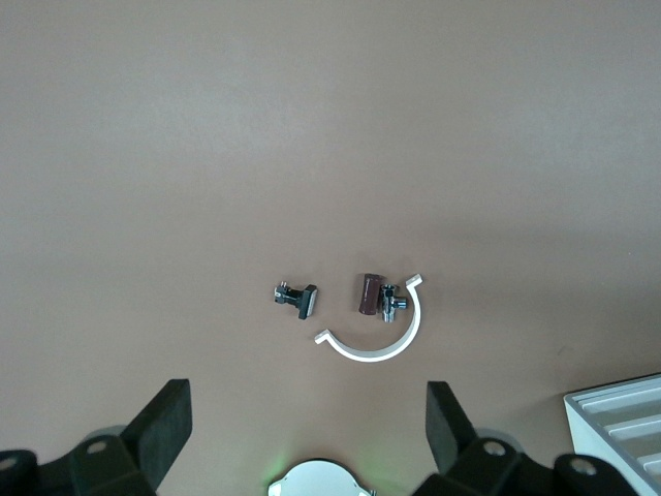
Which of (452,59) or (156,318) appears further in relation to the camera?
(156,318)

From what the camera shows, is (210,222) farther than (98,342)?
No

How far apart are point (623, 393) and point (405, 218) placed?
45.3 centimetres

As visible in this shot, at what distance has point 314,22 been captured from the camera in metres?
0.568

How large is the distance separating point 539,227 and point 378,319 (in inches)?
11.37

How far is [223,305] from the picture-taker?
66.7 cm

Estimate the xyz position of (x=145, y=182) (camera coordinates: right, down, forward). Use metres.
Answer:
(-0.298, -0.111, 0.630)

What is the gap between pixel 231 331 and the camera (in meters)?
0.676

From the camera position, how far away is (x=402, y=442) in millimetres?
704

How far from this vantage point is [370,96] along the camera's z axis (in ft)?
1.921

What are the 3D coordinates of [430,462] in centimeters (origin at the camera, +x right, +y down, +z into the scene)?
(17.2, 37.5, 71.0)

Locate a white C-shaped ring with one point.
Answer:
(383, 357)

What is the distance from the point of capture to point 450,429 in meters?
0.116

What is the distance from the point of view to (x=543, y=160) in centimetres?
59.2

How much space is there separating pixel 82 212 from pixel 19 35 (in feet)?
0.881

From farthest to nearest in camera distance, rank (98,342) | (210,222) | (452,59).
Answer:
1. (98,342)
2. (210,222)
3. (452,59)

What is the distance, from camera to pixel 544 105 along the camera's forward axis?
0.576 meters

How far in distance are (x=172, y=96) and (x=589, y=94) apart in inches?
24.02
